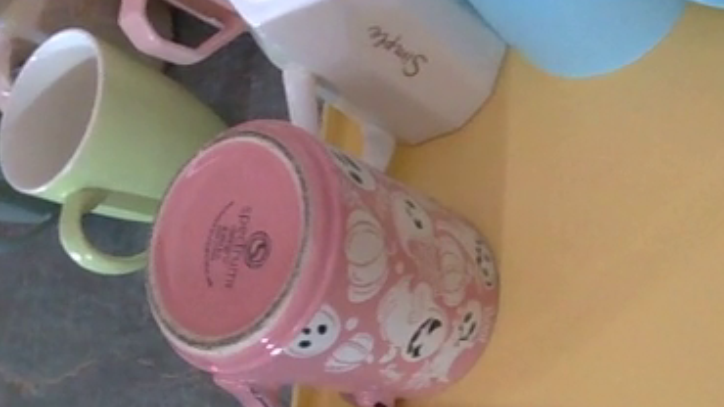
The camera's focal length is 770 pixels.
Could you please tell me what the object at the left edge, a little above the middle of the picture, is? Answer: It is a light green mug with a white inside.
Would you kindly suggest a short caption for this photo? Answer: Colourful mugs by a yellow surface
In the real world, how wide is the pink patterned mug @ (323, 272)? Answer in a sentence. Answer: To fit around the pink patterned mug @ (323, 272), the fingers should spread 12.8cm.
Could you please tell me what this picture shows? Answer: Several colourful mugs are gathered on and around a yellow surface, with a pink one decorated with white ghosts and pumpkins lying so that its base is visible.
